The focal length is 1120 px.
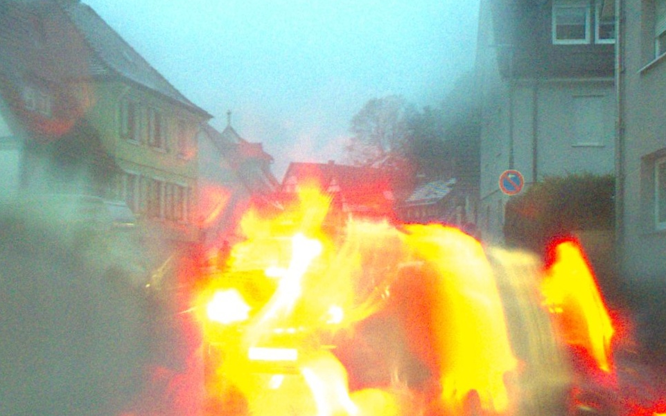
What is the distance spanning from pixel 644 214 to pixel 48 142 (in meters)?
21.4

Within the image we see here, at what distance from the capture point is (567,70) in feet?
107

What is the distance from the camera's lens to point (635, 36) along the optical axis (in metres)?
21.2

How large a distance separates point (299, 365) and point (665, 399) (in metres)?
7.15

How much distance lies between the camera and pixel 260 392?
11633 mm

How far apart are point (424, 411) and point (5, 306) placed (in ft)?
64.8

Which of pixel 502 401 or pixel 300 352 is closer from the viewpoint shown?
pixel 300 352

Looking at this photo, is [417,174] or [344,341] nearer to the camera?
[344,341]

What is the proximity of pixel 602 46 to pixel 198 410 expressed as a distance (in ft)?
80.1

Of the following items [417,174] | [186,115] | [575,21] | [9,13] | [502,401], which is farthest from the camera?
[186,115]

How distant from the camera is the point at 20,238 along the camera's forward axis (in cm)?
2882

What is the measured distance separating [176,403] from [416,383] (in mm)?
3284

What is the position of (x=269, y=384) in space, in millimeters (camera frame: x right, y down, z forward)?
(-668, 1766, 11650)

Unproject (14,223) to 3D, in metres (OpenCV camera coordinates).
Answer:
(-8.32, 0.37, 28.81)

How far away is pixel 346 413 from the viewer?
37.6ft

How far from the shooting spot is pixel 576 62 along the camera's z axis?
3287cm

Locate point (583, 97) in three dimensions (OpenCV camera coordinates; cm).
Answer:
(720, -302, 3297)

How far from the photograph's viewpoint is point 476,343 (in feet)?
43.4

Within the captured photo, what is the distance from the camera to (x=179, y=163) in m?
49.5

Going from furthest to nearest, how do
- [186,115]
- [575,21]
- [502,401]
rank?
[186,115], [575,21], [502,401]

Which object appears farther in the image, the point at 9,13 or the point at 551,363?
the point at 9,13

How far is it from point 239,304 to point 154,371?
44.3 inches

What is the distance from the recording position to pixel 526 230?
27549 mm
